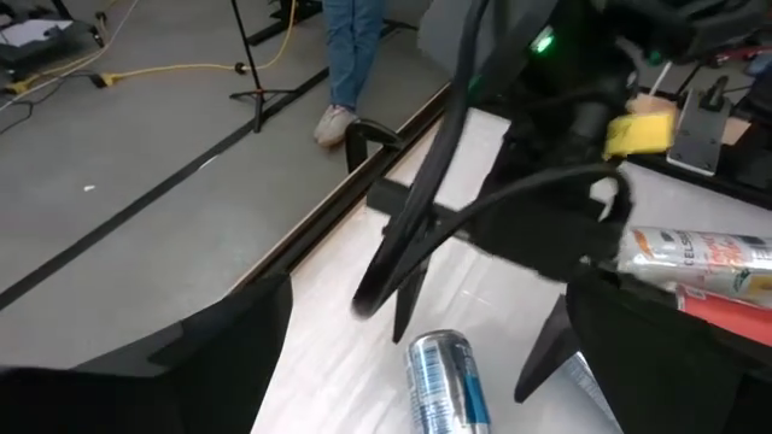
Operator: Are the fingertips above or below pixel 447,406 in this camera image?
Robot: above
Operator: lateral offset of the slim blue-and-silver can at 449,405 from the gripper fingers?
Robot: 2.8 cm to the right
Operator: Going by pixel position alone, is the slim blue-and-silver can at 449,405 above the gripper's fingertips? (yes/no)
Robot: no
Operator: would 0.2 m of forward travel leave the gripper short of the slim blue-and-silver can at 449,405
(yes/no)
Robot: no
